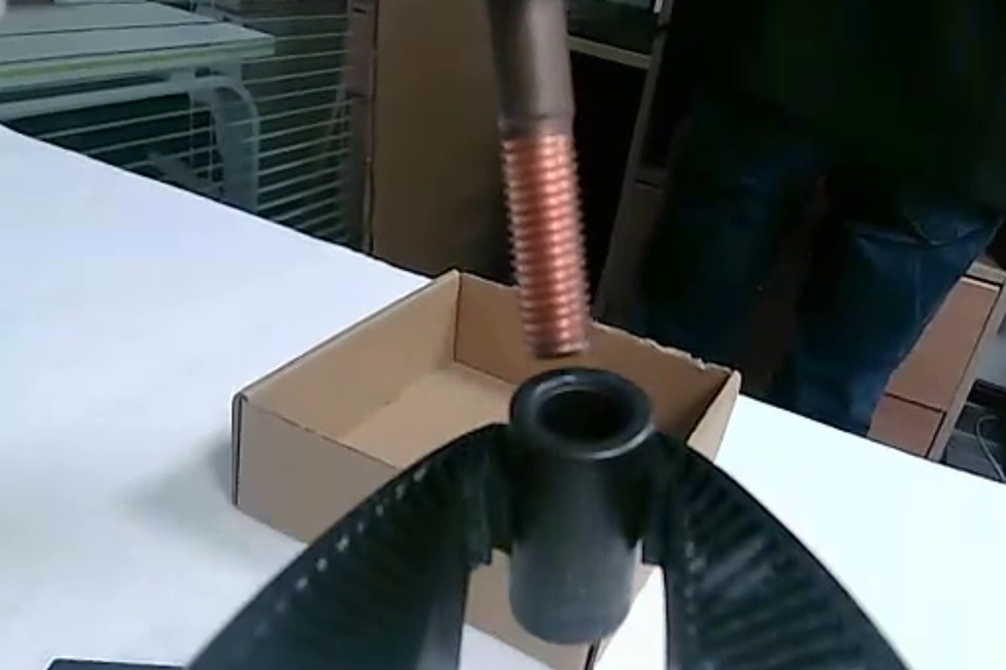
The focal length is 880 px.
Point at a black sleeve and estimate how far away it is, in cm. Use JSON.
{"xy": [582, 529], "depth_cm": 12.6}
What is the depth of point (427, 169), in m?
1.33
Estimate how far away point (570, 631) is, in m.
0.14
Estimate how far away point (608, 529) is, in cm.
12.7
